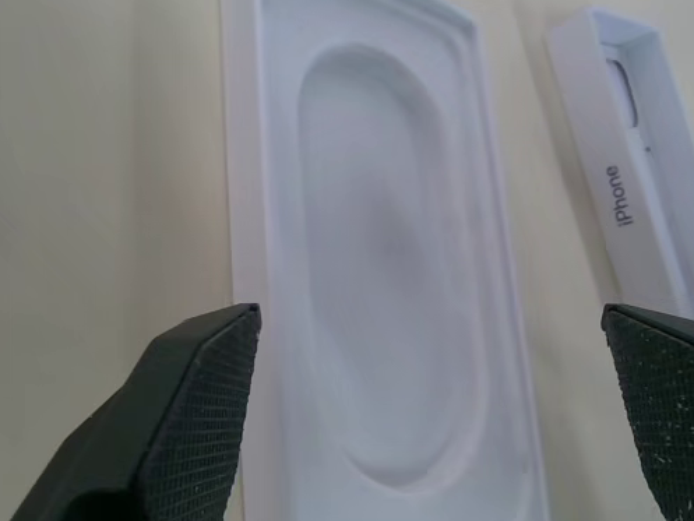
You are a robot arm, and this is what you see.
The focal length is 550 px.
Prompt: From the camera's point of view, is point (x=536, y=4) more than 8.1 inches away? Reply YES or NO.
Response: YES.

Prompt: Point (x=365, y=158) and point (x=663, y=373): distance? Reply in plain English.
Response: Around 4.7 inches, point to point.

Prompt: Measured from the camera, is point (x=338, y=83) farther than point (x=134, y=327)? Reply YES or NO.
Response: YES.

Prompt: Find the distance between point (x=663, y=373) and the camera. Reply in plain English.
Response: 3.0 inches, roughly.

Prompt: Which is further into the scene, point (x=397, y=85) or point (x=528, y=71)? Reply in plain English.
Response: It would be point (x=528, y=71).

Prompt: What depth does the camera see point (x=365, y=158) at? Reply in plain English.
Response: 7.0 inches, roughly.

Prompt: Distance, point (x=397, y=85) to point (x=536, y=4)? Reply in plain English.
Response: ~6.2 inches

